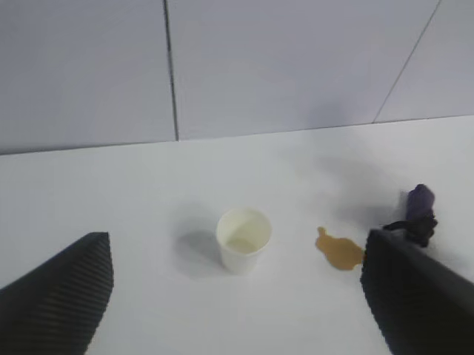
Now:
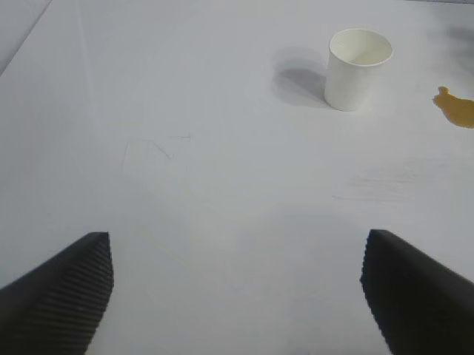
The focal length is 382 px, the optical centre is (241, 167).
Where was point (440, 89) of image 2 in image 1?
[319, 230]
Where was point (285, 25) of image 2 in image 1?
[175, 179]
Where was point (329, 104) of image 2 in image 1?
[226, 268]
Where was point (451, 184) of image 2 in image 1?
[340, 340]
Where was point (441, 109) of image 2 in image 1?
[322, 253]
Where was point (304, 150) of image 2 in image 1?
[211, 332]
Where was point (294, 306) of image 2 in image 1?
out of view
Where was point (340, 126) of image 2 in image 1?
[240, 294]
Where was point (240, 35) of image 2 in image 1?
[133, 199]
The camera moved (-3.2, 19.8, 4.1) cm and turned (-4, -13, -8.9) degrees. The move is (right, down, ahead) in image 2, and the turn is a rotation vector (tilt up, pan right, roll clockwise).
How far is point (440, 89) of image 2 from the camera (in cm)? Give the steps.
Same point in image 1: (319, 230)
Lens distortion: small
Without the rotation = (319, 230) rotated by (4, 13, 8.9) degrees = (404, 225)
Parallax in y = 225 − 89 = 136 px
Pixels from centre = 225 − 167 = 58 px
Depth = (focal length × move down − pixels from centre × move ahead) ÷ parallax = (382 × 19.8 − 58 × 4.1) ÷ 136 = (7563.6 − 237.8) ÷ 136 = 7325.8 ÷ 136 = 53.9 cm
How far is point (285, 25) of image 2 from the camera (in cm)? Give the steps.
Same point in image 1: (175, 179)
Lens distortion: small
Without the rotation = (175, 179) rotated by (4, 13, 8.9) degrees = (263, 149)
Parallax in y = 149 − 25 = 124 px
Pixels from centre = 149 − 167 = -18 px
Depth = (focal length × move down − pixels from centre × move ahead) ÷ parallax = (382 × 19.8 − (-18) × 4.1) ÷ 124 = (7563.6 − (-73.8)) ÷ 124 = 7637.4 ÷ 124 = 61.6 cm
